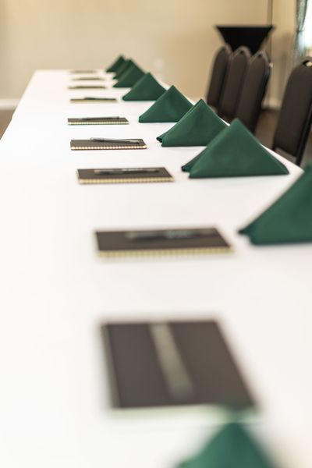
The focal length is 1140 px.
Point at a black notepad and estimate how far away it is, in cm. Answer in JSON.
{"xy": [171, 366], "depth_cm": 143.6}
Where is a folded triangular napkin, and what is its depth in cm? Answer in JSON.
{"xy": [234, 156], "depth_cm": 217.2}
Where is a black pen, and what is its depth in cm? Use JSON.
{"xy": [168, 235], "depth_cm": 179.1}
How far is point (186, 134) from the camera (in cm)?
253.0
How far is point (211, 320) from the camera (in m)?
1.525
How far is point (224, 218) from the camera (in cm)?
191.1
